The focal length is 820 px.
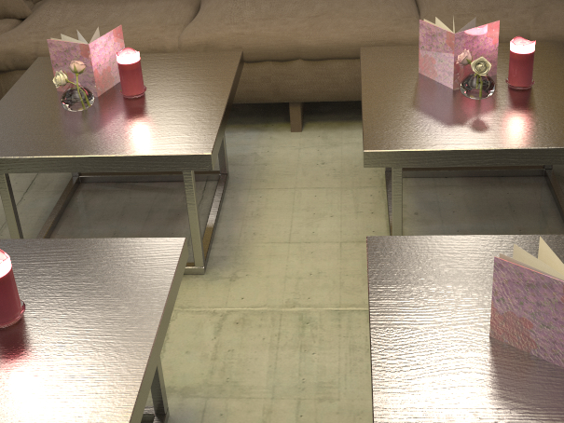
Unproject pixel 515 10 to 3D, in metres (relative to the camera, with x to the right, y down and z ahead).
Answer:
(0.78, -0.67, 2.70)

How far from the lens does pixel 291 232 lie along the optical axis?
2.40 metres

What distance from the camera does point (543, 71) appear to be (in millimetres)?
2250

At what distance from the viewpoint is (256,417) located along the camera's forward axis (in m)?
1.83

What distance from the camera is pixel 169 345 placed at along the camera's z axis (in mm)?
2034

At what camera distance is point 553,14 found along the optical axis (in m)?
2.67

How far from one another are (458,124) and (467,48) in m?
0.26

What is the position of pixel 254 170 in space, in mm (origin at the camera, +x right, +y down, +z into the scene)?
(-89, -133, 2710)

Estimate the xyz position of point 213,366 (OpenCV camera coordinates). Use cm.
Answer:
(-16, 35, 196)

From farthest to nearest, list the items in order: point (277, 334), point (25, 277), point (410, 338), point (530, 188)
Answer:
point (530, 188) > point (277, 334) > point (25, 277) > point (410, 338)

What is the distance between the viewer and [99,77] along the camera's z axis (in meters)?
2.27

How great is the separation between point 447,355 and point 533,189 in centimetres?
129

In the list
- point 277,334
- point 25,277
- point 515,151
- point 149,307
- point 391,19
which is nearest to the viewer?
point 149,307

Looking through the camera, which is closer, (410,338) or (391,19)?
(410,338)

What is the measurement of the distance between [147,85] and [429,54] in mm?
799

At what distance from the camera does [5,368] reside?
1.39 meters

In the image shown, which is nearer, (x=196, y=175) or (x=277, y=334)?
(x=277, y=334)

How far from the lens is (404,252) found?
5.22 ft

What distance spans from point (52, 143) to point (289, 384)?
823 millimetres

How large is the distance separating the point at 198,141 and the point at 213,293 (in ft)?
1.37

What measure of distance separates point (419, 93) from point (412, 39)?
0.54 metres

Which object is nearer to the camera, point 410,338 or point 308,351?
point 410,338

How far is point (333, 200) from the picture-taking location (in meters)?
2.53
